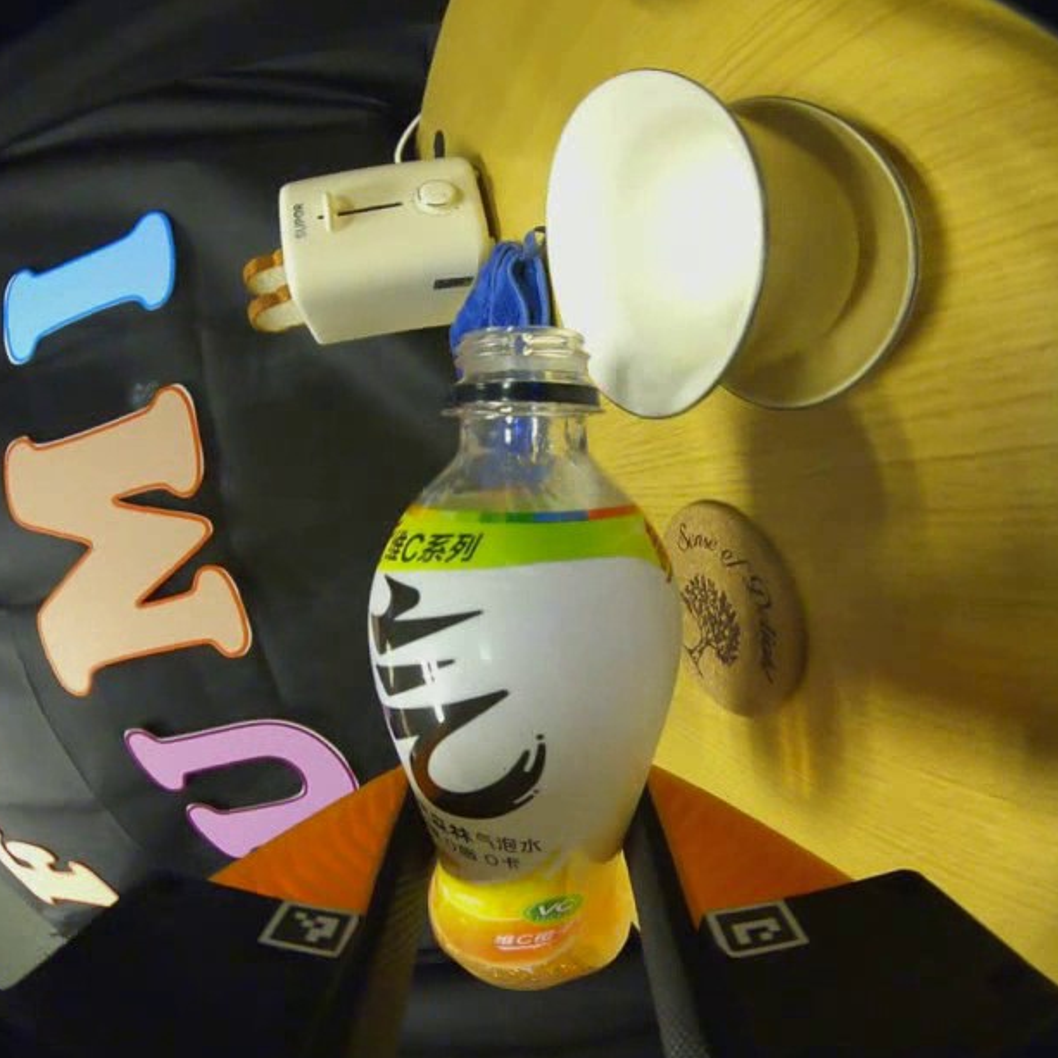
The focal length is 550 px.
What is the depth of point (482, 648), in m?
0.077
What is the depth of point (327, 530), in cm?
60.4
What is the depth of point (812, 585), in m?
0.149
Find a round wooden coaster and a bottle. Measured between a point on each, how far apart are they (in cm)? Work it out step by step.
Round wooden coaster: at (760, 661), depth ≈ 17.9 cm
Bottle: at (522, 580), depth ≈ 7.8 cm
Offset across the image ≈ 9.2 cm
Depth offset = 17.9 − 7.8 = 10.1 cm
Distance = √(offset across the image² + depth offset²) = √(9.2² + 10.1²) = 13.7 cm
